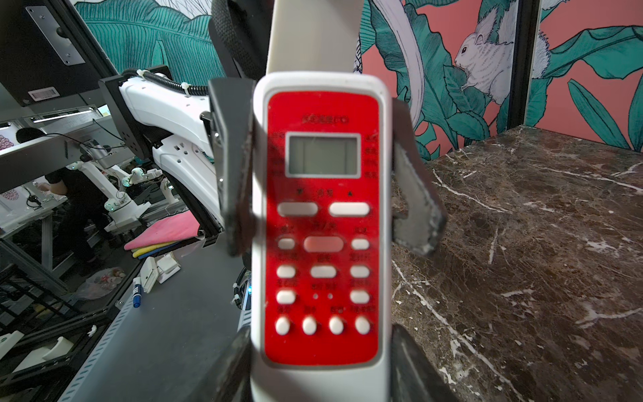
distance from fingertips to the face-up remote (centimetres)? 8.3 cm
